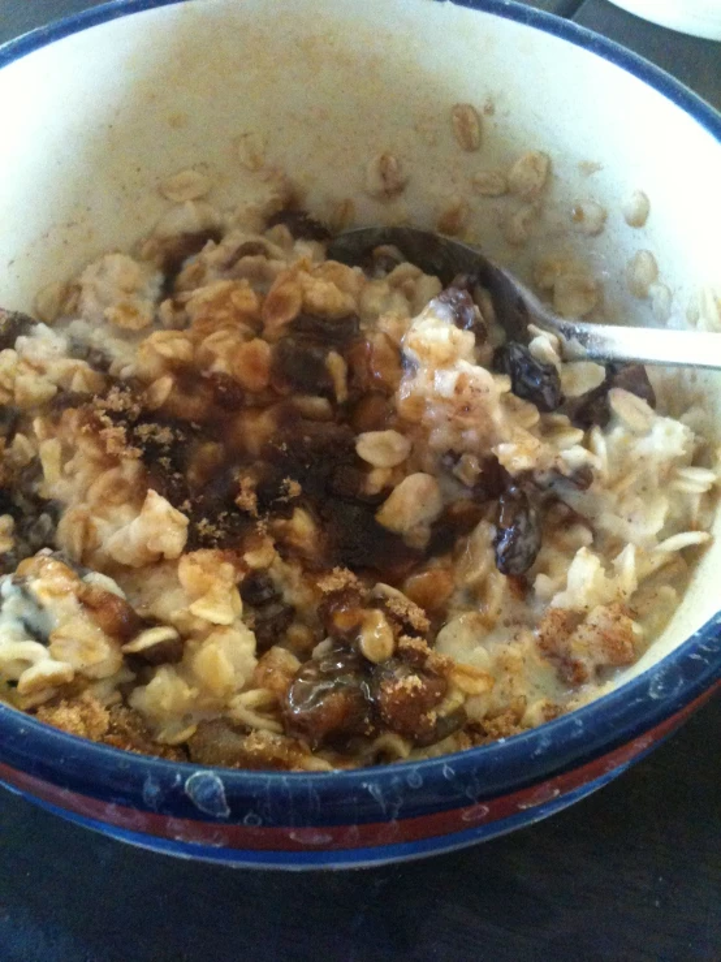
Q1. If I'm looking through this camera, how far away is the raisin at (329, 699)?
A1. The distance between the lens and the raisin at (329, 699) is 22.7 centimeters.

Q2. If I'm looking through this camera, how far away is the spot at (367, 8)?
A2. The distance between the lens and the spot at (367, 8) is 28.6 centimeters.

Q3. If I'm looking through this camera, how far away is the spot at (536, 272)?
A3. The distance between the lens and the spot at (536, 272) is 30.5 centimeters.

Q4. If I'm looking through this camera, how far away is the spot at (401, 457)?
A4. The distance between the lens and the spot at (401, 457) is 26.7 centimeters.

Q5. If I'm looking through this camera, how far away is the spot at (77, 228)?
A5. The distance between the lens and the spot at (77, 228) is 29.6 centimeters.

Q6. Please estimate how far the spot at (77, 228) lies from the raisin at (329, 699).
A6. distance from the spot at (77, 228) to the raisin at (329, 699) is roughly 12.5 centimeters

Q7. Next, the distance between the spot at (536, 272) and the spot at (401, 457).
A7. The distance separating the spot at (536, 272) and the spot at (401, 457) is roughly 6.4 centimeters.

